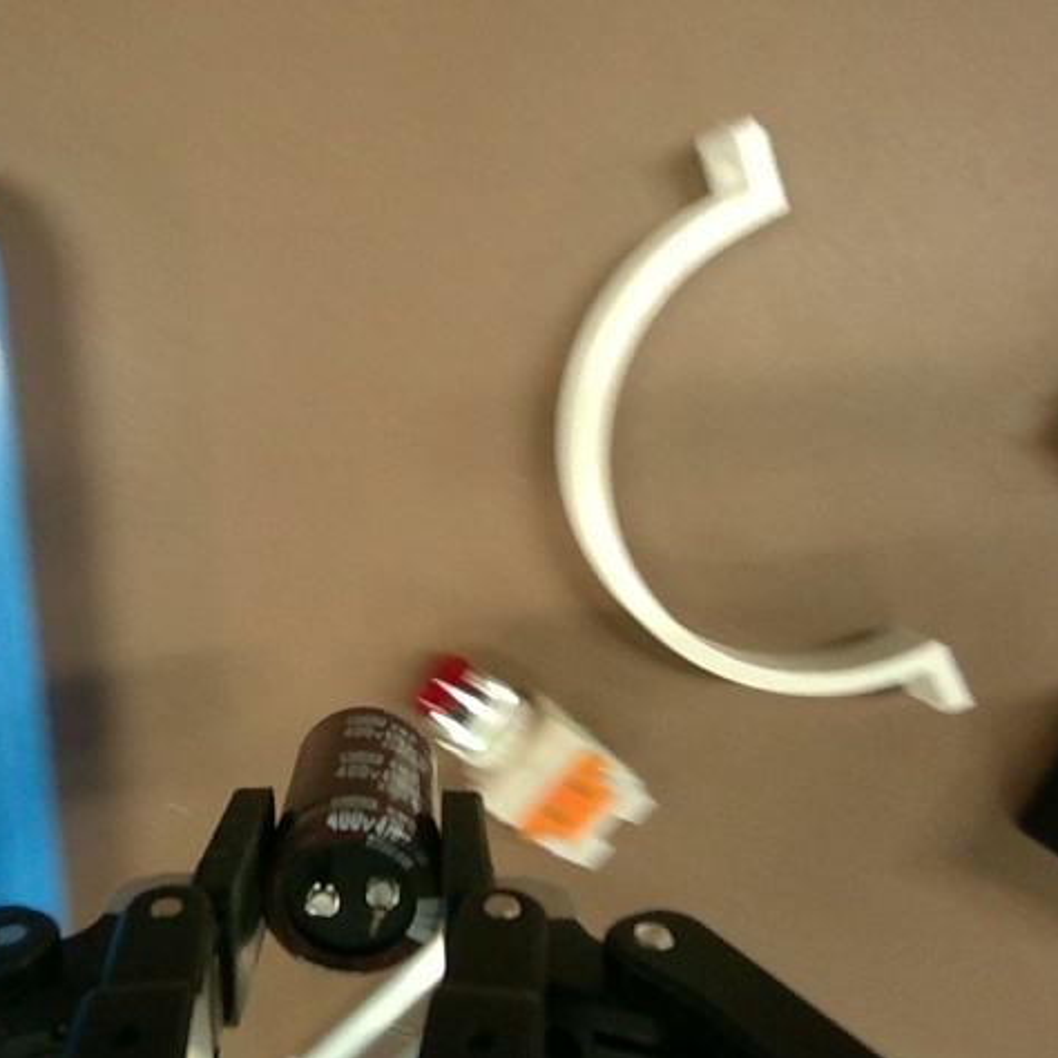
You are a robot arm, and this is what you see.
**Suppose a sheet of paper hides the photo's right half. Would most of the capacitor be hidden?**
no

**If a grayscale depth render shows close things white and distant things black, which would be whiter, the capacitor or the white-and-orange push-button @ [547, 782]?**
the capacitor

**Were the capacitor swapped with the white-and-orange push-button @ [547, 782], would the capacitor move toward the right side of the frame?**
yes

